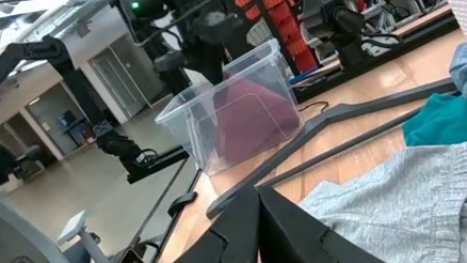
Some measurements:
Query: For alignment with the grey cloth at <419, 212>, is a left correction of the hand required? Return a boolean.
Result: false
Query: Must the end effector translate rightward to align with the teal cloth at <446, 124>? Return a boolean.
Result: true
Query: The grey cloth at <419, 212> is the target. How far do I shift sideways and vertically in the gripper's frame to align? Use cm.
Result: right by 15.9 centimetres, then down by 10.4 centimetres
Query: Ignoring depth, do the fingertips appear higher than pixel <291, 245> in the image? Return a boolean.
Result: true
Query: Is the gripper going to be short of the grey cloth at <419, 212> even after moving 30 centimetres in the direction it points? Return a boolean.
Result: false
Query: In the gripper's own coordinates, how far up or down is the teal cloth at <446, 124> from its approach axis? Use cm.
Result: down by 5.8 centimetres
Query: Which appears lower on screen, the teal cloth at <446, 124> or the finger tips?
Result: the finger tips
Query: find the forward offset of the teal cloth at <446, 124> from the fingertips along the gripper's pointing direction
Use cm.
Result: approximately 25.6 centimetres
